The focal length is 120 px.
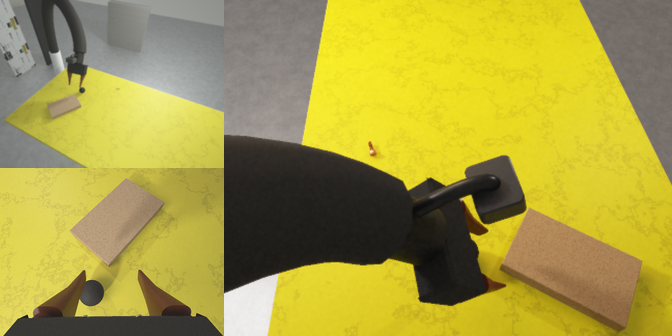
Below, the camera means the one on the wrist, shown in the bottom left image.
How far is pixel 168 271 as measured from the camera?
220 mm

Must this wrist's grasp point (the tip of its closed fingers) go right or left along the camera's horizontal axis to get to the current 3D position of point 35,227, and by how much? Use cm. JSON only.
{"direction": "left", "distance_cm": 16.0}

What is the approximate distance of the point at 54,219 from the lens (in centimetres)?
26.0

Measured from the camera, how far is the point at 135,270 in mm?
222

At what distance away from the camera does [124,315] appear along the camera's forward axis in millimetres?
201

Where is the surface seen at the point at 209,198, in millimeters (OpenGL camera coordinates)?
(213, 118, -266)

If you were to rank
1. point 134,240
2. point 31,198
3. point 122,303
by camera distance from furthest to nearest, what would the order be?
point 31,198
point 134,240
point 122,303

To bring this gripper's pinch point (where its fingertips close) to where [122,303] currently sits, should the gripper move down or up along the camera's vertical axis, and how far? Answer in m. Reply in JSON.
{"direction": "down", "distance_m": 0.057}

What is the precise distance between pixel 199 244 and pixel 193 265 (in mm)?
45

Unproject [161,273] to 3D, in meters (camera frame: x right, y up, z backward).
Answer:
(0.090, -0.038, -0.220)

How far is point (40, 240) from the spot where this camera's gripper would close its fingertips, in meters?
0.178

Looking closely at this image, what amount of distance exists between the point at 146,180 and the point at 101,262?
8.65 inches

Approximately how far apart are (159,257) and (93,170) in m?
0.258

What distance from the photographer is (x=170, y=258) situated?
227 mm

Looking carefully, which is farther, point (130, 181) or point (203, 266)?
point (130, 181)

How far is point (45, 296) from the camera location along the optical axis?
0.699 ft

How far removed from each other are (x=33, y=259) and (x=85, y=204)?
0.155m

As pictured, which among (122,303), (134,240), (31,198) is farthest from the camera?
(31,198)

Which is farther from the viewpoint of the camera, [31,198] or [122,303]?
[31,198]

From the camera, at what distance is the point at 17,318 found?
0.204 m

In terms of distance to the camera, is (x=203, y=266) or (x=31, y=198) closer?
(x=203, y=266)

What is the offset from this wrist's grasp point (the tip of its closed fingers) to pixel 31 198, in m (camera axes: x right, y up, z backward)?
(-0.183, 0.152, -0.122)

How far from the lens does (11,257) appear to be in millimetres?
237

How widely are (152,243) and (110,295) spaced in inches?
4.94

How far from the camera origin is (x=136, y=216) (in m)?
0.230

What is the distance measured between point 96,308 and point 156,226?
0.628 feet

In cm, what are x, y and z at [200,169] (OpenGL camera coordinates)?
(21.1, 19.6, -29.1)
